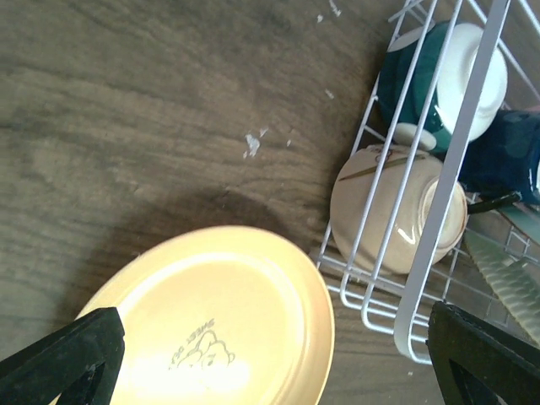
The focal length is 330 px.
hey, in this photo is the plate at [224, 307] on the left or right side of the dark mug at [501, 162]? Left
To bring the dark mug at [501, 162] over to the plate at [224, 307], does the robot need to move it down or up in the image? Down
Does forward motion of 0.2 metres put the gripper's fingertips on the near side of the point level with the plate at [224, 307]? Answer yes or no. No
